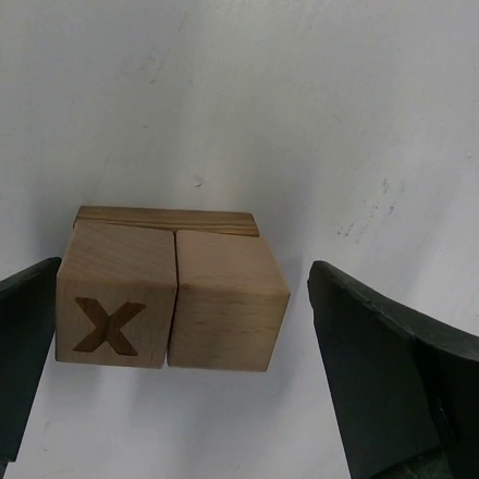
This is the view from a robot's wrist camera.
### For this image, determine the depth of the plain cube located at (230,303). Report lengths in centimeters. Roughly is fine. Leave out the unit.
11

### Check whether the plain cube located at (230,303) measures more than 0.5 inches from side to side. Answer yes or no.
Yes

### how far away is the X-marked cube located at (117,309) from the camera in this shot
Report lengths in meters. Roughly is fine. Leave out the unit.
0.11

